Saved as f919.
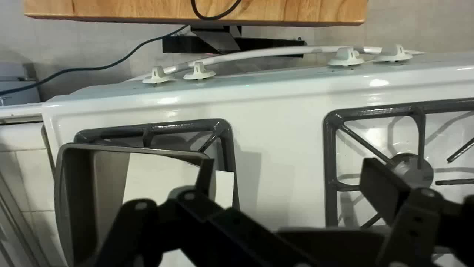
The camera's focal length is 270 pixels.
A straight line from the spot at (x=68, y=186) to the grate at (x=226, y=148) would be 24 cm long.
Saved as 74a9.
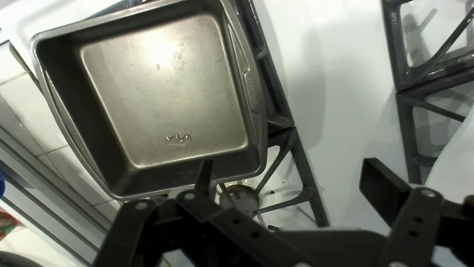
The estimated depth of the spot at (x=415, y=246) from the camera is 8 cm.
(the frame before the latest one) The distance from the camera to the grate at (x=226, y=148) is 44 cm.
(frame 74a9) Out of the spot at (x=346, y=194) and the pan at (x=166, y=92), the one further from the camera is the spot at (x=346, y=194).
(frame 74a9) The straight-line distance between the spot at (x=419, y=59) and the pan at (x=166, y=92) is 34 cm.
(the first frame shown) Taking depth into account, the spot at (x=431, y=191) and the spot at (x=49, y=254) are 61 cm apart.
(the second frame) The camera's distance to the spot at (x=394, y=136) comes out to 41 cm.
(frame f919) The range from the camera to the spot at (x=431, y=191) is 12 cm.
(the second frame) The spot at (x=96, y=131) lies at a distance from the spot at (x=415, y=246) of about 36 cm.
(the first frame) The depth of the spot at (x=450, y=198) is 44 cm.
